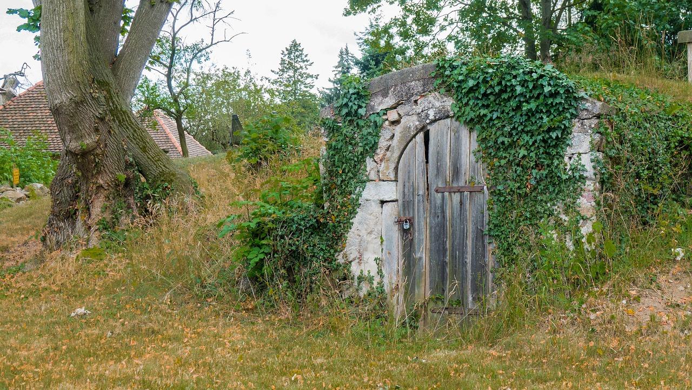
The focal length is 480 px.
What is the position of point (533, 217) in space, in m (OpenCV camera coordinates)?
(2.04, 0.25, 5.26)

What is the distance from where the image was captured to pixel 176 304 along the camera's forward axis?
6.32 metres

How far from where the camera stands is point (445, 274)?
5.70m

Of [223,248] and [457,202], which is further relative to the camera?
[223,248]

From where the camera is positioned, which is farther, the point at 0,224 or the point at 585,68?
the point at 0,224

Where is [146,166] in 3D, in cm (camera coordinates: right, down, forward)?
(-373, -53, 902)

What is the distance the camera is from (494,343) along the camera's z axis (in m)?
4.86

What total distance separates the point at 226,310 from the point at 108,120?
15.4 ft

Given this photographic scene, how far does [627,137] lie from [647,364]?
2.70 metres

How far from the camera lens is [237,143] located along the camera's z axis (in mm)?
13773

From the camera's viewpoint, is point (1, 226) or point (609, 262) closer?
point (609, 262)

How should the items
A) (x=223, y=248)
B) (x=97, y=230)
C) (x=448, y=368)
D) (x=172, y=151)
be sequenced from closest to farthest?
(x=448, y=368) < (x=223, y=248) < (x=97, y=230) < (x=172, y=151)

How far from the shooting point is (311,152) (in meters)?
9.77

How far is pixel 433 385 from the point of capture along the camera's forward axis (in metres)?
3.83

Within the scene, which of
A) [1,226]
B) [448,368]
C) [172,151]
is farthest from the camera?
[172,151]

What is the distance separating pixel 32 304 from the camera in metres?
6.38

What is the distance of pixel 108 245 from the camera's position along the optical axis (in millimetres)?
8117

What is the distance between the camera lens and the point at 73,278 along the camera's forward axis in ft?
23.5

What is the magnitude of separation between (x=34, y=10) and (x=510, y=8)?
1243 cm

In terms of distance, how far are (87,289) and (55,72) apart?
385cm

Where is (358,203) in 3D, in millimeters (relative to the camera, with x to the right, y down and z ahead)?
(150, 106, 5945)

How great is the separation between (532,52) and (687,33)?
5.35 m

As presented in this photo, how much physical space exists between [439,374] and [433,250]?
1.90 metres
